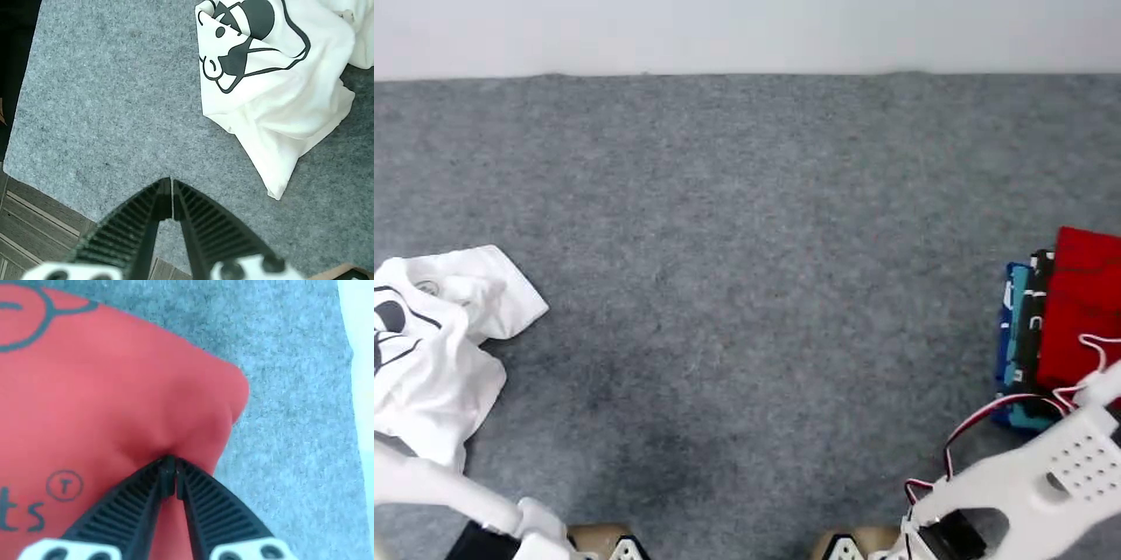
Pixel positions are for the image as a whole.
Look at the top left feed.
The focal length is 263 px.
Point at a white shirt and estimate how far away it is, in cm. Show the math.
Position in the image: (280, 99)
Edge pixels: (202, 99), (353, 99)
Size in pixels = 353 − 202 = 151 px
True size ≈ 13.2 cm
Depth = focal length × true size ÷ size in pixels = 263 × 13.2 ÷ 151 = 23.0 cm
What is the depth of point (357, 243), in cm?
24.3
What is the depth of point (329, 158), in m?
0.248
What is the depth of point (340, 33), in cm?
19.3
